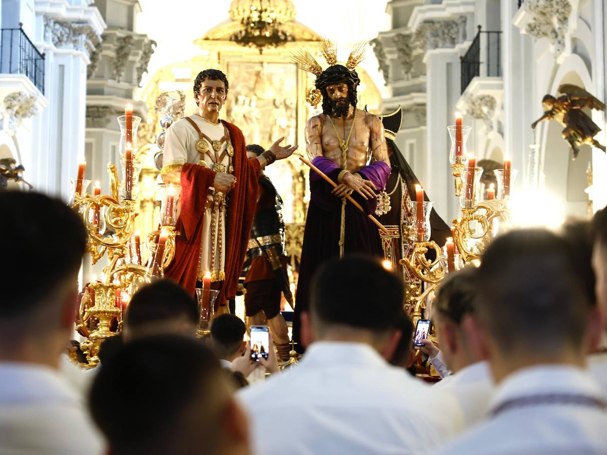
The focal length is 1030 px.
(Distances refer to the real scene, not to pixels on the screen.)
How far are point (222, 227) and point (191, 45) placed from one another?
17.6 meters

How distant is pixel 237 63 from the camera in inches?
910

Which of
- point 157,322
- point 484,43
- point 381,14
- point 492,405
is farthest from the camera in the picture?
point 381,14

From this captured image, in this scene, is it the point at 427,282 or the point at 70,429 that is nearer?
the point at 70,429

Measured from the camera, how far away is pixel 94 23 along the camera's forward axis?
2039 centimetres

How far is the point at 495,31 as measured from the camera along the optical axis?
58.4ft

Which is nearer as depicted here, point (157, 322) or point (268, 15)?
point (157, 322)

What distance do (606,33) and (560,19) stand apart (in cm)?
220

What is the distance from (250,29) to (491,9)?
4.88 m

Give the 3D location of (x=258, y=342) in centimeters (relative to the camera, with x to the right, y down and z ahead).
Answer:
(-21, 55, 493)

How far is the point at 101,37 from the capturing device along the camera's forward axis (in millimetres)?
21884

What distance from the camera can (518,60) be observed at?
53.5 ft

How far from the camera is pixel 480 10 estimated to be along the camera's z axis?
19247 mm

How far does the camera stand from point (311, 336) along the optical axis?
2.83 metres

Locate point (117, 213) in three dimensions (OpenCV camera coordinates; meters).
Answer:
(-1.24, -0.09, 6.86)

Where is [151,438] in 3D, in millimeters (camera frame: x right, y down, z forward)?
(-253, 351, 1711)

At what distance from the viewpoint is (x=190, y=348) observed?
1.81 metres

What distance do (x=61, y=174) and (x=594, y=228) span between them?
1776 cm

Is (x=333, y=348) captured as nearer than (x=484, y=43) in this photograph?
Yes

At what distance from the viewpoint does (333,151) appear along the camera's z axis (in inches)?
309

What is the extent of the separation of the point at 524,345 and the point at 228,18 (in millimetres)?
22941

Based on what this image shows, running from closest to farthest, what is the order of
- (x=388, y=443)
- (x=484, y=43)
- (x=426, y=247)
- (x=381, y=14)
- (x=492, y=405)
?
1. (x=492, y=405)
2. (x=388, y=443)
3. (x=426, y=247)
4. (x=484, y=43)
5. (x=381, y=14)

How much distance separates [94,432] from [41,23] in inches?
731
